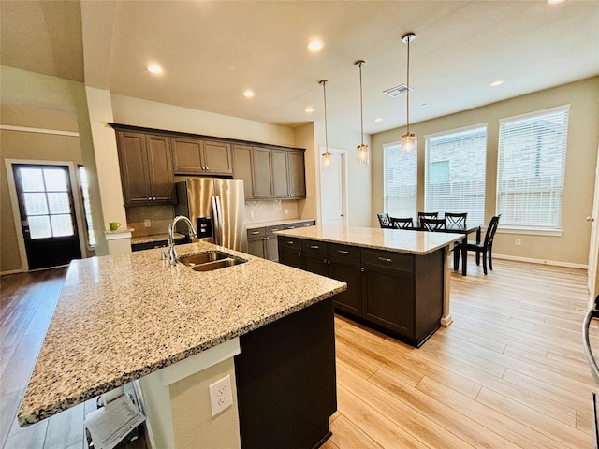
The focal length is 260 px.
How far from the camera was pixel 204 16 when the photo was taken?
212cm

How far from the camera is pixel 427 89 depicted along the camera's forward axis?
3.85 meters

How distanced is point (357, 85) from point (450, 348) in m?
3.38

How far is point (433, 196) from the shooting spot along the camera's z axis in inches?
222

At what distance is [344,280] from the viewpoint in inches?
106

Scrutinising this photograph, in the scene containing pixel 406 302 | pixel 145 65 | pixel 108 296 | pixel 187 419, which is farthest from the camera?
pixel 145 65

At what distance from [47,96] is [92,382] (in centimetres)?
398

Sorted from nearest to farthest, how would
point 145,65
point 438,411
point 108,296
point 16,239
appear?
point 108,296
point 438,411
point 145,65
point 16,239

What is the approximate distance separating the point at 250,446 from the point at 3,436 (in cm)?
172

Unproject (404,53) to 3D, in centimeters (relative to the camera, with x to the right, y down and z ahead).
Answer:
(117, -189, 283)

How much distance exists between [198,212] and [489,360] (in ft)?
11.7

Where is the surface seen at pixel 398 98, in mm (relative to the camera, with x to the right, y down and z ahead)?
(1614, -2058, 4172)

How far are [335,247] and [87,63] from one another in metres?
3.12

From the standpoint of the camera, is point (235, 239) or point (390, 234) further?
point (235, 239)

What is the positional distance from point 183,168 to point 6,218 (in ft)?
14.8

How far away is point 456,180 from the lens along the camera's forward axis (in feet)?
17.2

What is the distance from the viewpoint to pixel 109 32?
7.01 feet

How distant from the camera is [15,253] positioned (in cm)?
531

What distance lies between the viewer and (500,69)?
10.9 ft

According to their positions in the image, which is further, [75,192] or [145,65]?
[75,192]

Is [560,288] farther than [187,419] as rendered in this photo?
Yes

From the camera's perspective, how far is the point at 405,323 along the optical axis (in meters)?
2.24

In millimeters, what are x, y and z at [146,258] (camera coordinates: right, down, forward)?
(-1255, 280, 2092)
